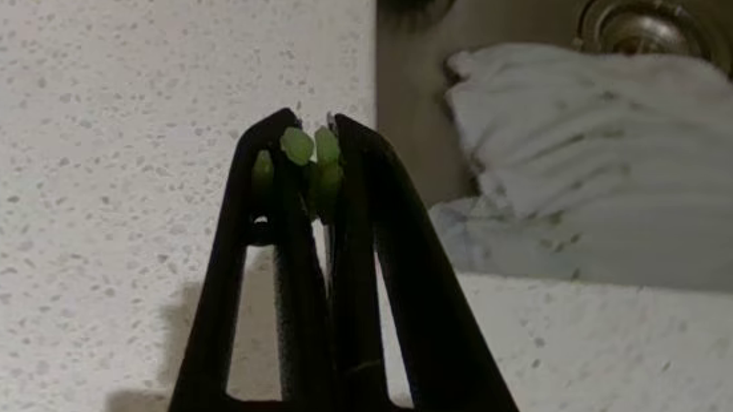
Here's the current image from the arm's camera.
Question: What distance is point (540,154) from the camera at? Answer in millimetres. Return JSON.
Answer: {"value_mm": 610}

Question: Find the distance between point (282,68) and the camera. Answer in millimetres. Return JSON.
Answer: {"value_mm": 357}

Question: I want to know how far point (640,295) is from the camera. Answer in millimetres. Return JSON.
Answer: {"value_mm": 336}

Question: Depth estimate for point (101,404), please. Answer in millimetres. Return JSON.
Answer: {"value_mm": 296}

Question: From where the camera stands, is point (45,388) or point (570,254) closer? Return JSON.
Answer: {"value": "point (45,388)"}

